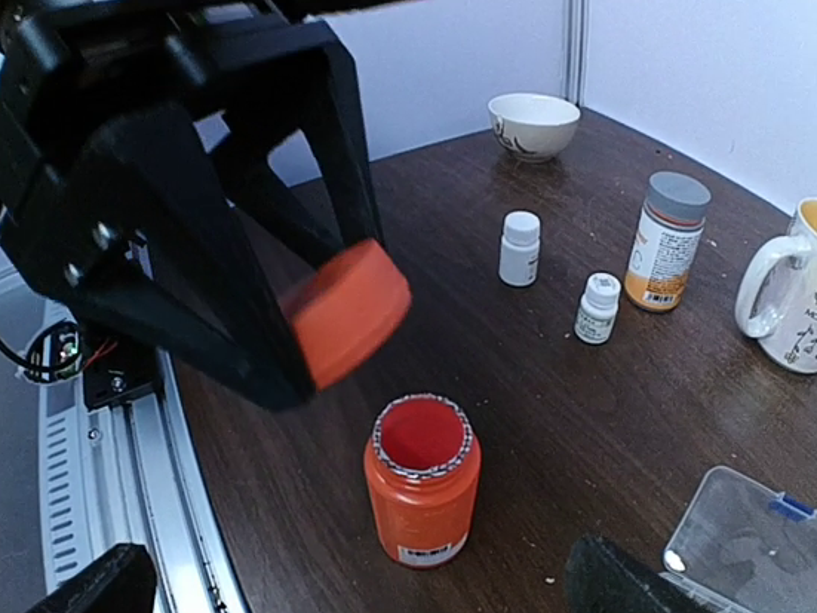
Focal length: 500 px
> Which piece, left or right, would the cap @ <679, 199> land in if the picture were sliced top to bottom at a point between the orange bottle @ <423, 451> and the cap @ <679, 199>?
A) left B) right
B
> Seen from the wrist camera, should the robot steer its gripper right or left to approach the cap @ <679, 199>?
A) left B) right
B
